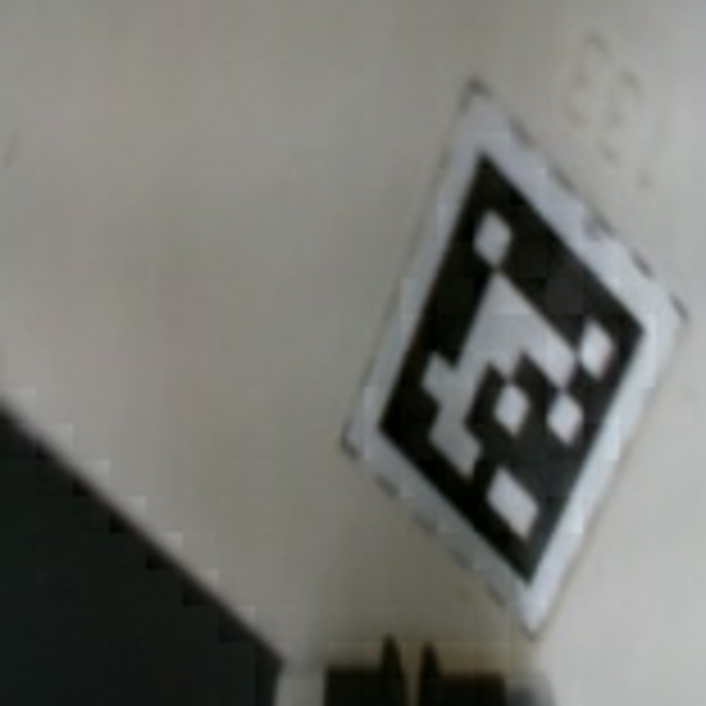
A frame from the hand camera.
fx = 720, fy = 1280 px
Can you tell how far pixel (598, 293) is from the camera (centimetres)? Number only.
7.6

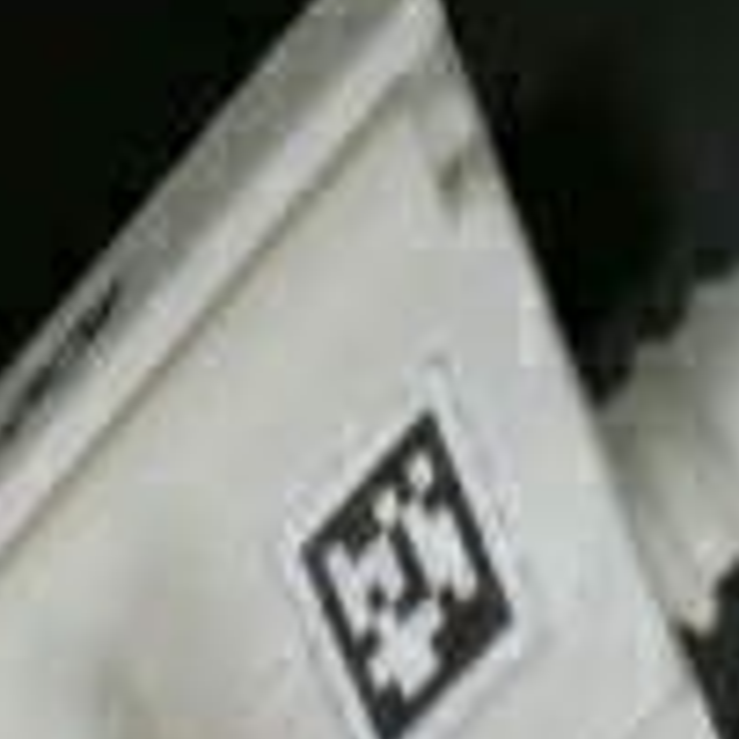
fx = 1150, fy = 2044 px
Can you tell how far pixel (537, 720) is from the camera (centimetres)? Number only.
15.1

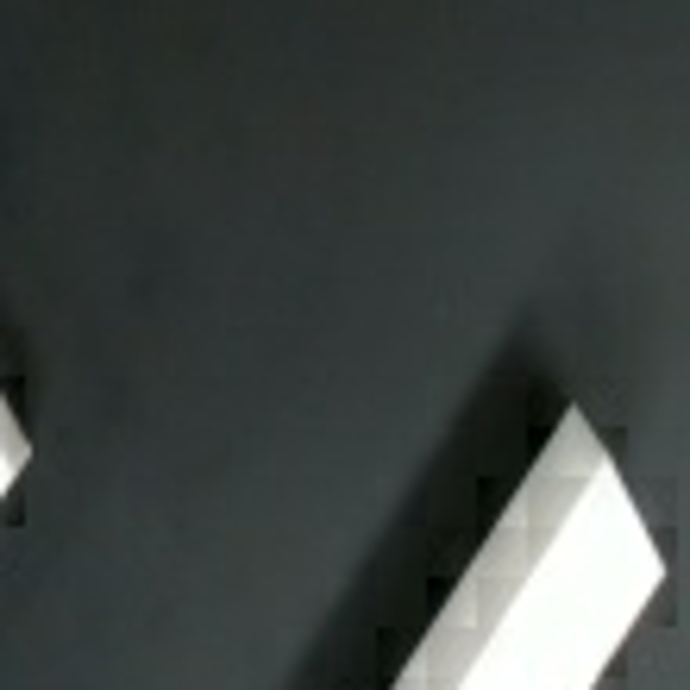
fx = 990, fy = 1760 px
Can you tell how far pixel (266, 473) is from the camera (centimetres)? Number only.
23.4

